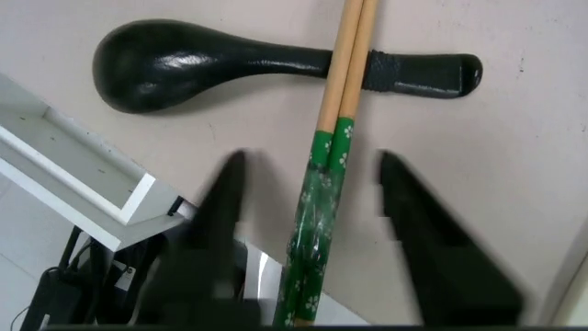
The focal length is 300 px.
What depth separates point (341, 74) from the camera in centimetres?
11.2

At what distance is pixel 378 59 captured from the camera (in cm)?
12.2

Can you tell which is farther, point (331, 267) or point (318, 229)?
point (331, 267)

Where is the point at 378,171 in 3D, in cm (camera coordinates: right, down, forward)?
(3.8, 0.2, 12.8)

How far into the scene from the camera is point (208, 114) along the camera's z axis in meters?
0.135

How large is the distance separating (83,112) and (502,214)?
195mm

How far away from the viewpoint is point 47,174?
41.9cm

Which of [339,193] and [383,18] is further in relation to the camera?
[383,18]

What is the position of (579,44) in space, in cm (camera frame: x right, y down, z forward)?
(13.1, -5.6, 13.3)

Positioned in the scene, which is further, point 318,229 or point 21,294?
point 21,294

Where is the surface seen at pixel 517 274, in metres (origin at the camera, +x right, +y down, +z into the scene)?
(0.101, 0.047, 0.131)

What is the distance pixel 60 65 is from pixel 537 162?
8.72 inches

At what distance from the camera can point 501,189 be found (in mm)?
131

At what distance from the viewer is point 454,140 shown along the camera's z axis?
13.2 cm

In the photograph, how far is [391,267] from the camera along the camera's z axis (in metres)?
0.132

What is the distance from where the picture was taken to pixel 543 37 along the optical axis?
0.437 feet

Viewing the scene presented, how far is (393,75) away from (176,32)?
8.9 cm

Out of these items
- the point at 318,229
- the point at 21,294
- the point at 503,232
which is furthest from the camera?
the point at 21,294

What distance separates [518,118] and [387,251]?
85 mm

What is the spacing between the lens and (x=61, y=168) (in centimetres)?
42.7

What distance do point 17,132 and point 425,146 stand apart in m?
0.561

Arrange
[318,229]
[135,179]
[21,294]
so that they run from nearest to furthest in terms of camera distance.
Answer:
1. [318,229]
2. [135,179]
3. [21,294]

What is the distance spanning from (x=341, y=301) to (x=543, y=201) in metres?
0.101
